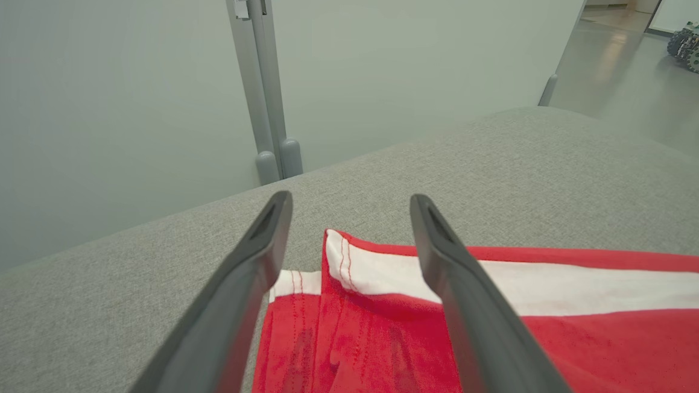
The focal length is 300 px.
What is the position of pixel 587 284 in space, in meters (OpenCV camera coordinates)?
(0.131, 0.048, 0.164)

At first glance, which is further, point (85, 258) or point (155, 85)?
point (155, 85)

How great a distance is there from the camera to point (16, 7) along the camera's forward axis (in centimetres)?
27.7

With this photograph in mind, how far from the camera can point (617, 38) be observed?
8.690 feet

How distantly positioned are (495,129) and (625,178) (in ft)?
0.456

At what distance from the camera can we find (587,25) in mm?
3085

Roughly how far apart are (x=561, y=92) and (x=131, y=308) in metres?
2.075

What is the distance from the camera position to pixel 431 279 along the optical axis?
0.297 feet

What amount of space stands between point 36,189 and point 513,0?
3.184 ft

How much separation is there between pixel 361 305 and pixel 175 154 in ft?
1.409

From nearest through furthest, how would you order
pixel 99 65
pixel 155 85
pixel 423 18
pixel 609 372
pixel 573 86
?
pixel 609 372, pixel 99 65, pixel 155 85, pixel 423 18, pixel 573 86

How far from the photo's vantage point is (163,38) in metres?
0.367

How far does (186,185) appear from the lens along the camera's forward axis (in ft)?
1.618

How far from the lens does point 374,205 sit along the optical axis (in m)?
0.242

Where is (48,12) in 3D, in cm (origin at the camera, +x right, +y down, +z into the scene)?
(-33.9, -20.7, 29.4)

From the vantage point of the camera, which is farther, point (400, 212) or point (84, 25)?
point (84, 25)

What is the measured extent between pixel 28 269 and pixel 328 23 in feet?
1.599

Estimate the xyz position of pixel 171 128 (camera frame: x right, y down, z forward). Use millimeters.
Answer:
(-270, -103, 433)

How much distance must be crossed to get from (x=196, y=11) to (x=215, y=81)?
0.093m

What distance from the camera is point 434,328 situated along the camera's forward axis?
0.489ft

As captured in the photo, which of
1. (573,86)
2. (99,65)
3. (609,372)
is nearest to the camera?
(609,372)

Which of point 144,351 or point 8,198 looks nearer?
point 144,351

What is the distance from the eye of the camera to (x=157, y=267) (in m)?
0.191
